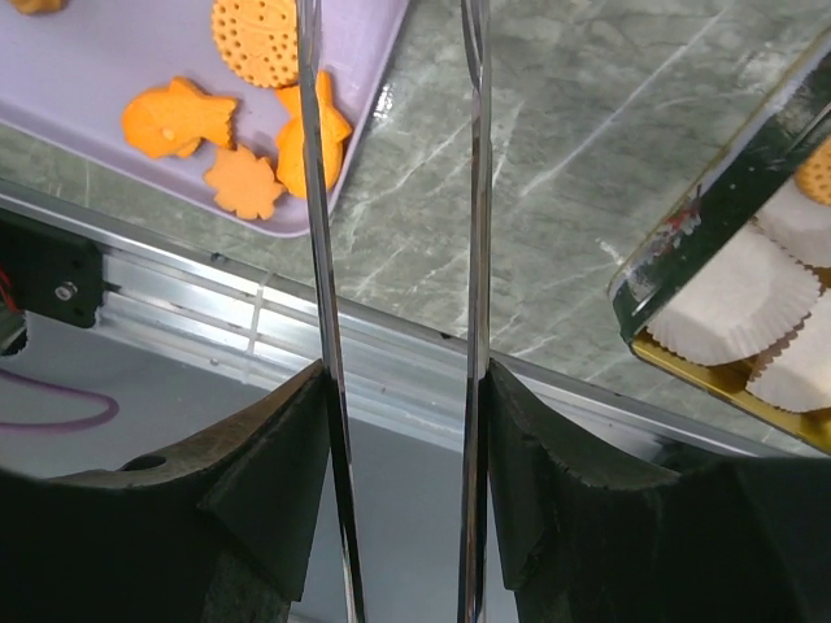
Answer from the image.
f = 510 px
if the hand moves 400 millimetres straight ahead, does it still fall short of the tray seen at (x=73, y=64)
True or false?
False.

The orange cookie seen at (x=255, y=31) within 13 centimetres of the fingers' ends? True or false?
False.

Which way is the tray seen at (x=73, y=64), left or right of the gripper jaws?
Should be left.

